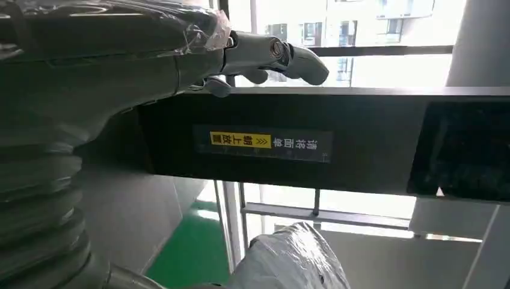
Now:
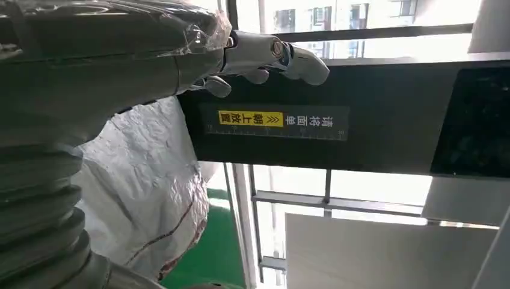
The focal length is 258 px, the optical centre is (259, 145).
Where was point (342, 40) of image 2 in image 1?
[331, 57]
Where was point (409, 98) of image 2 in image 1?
[386, 125]
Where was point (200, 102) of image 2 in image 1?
[193, 123]
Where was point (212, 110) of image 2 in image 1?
[204, 131]
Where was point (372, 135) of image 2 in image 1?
[353, 157]
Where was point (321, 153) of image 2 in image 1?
[306, 173]
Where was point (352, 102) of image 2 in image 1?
[334, 127]
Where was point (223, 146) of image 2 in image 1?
[213, 165]
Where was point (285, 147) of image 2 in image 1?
[273, 167]
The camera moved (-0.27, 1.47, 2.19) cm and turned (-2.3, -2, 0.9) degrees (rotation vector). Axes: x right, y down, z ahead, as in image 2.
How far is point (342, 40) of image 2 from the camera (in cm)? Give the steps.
Match in image 1: (331, 57)
Lens distortion: small
Without the rotation = (331, 57) rotated by (2.3, 2, -0.9) degrees = (340, 43)
Disparity in y = 43 - 40 = 3 px, too small to triangulate
Depth by eye: about 228.5 cm
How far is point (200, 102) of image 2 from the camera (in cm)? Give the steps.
Match in image 1: (193, 123)
Lens distortion: small
Without the rotation = (193, 123) rotated by (2.3, 2, -0.9) degrees = (202, 114)
Disparity in y = 114 - 102 = 12 px
Pixels from centre = 114 - 145 = -31 px
Depth = (focal length * move down - pixels from centre * move ahead) / disparity = (258 * 1.47 - (-31) * 2.19) / 12 = (379.26 - (-67.89)) / 12 = 447.15 / 12 = 37.3 cm
